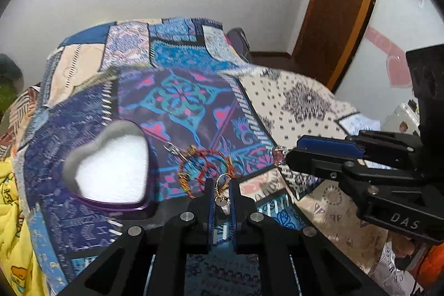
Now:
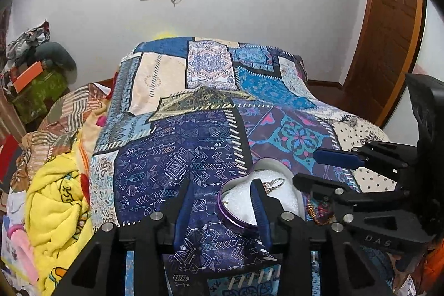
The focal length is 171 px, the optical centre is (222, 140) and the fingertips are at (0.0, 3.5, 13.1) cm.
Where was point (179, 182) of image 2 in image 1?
[53, 160]
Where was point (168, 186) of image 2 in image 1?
[44, 165]
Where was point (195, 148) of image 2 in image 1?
[67, 124]
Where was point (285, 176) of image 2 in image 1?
[145, 139]
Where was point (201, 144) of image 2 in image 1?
[73, 120]
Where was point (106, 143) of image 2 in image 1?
[23, 139]
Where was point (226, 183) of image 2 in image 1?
[74, 153]
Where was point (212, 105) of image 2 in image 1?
[98, 80]
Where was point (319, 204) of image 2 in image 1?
[201, 173]
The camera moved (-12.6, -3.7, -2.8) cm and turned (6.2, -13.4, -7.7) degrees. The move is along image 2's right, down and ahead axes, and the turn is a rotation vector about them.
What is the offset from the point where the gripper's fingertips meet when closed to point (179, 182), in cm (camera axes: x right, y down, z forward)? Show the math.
Same point in image 1: (53, 160)
Lens distortion: too large to triangulate
Depth ≈ 20.2 cm
Right of the camera ≈ -5.3 cm
Down from the camera ≈ 5.1 cm
From the fingertips = (right, down, depth) - fingertips = (-5.3, 5.1, 20.2) - (0.0, 3.5, 13.1) = (-5.3, 1.6, 7.1) cm
If I closed now, would that point be between the fingertips? no
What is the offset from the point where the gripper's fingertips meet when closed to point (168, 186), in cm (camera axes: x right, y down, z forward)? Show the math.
Same point in image 1: (44, 165)
Lens distortion: too large to triangulate
Depth ≈ 19.5 cm
Right of the camera ≈ -6.7 cm
Down from the camera ≈ 5.6 cm
From the fingertips = (right, down, depth) - fingertips = (-6.7, 5.6, 19.5) - (0.0, 3.5, 13.1) = (-6.7, 2.1, 6.4) cm
If I closed now, would that point be between the fingertips? no
